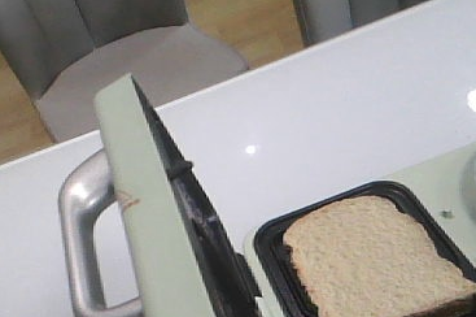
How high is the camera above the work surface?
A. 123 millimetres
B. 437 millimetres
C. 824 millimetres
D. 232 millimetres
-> B
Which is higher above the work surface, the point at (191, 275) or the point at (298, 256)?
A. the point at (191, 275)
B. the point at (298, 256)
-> A
